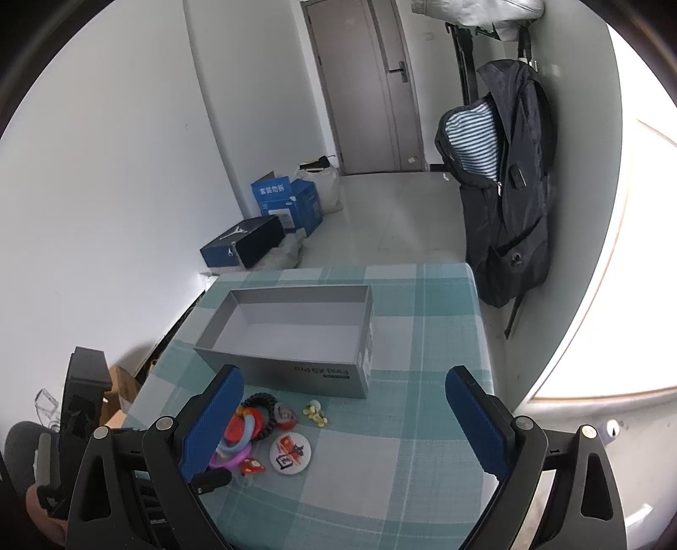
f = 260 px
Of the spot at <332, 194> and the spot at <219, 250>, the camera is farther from the spot at <332, 194>.
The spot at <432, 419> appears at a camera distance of 20.2cm.
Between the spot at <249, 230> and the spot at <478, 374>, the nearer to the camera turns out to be the spot at <478, 374>.
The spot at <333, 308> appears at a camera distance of 29.5cm.
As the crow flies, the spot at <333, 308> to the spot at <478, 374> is 17.2cm.
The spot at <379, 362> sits 26.2cm from the camera.
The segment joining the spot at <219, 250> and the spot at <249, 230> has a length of 16.9cm.
